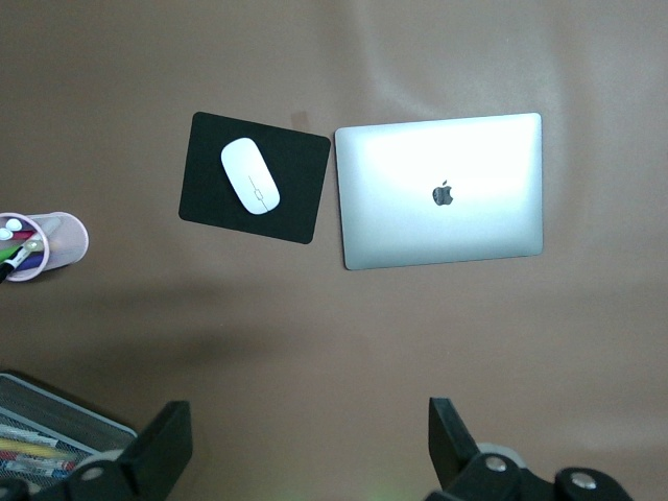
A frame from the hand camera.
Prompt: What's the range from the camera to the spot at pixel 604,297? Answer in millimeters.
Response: 631 mm

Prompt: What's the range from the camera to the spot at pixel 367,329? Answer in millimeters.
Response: 638 mm

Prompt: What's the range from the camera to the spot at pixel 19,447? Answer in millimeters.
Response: 611 mm

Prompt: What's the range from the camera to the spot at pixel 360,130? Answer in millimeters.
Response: 589 mm

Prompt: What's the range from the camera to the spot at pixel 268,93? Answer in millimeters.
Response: 587 mm

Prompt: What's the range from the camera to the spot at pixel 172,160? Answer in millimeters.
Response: 600 mm

